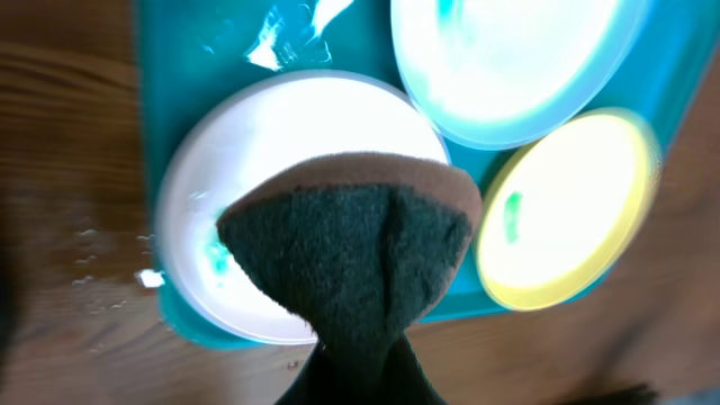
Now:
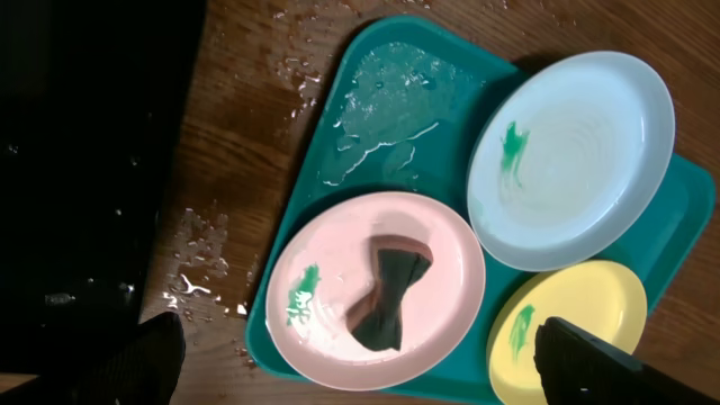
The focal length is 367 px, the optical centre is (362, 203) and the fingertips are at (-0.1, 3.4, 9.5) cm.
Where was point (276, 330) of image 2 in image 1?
[202, 297]
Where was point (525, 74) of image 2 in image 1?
out of view
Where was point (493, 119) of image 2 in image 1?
out of view
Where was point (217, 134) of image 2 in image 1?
[7, 55]
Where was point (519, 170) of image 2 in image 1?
[463, 18]
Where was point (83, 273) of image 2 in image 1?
out of view
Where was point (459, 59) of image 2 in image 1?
out of view
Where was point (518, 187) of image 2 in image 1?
[466, 44]
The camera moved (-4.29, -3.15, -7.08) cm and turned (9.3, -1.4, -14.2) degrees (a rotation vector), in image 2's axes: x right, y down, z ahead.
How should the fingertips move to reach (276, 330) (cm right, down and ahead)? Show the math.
Match in image 1: (202, 297)
Lens distortion: small
With the camera's turn undone = (202, 297) rotated by (-9.3, 1.4, 14.2) degrees = (179, 318)
Disparity in x = 179 - 276 = -97 px
Pixels from centre = 179 - 362 = -183 px
Depth = (focal length * move right - pixels from centre * move ahead) / disparity = (367 * (-4.29) - (-183) * (-7.08)) / (-97) = (-1574.43 - 1295.64) / (-97) = -2870.07 / (-97) = 29.6 cm
Right of the camera = (x - centre x) * depth / focal length = (276 - 362) * 29.6 / 367 = -6.9 cm
Down from the camera = (y - centre y) * depth / focal length = (330 - 203) * 29.6 / 367 = 10.2 cm
From the fingertips = (right, down, depth) - fingertips = (-6.9, 10.2, 29.6) - (-0.1, 3.4, 9.5) = (-6.8, 6.8, 20.1) cm
Between the fingers? no
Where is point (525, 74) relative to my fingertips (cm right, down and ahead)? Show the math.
Match in image 1: out of view, so can't triangulate
Depth by eye ≈ 28.4 cm
Right of the camera ≈ 12.8 cm
Down from the camera ≈ -10.1 cm
From the fingertips = (right, down, depth) - fingertips = (12.8, -10.1, 28.4) - (-0.1, 3.4, 9.5) = (12.9, -13.5, 18.9) cm
Between the fingers? no
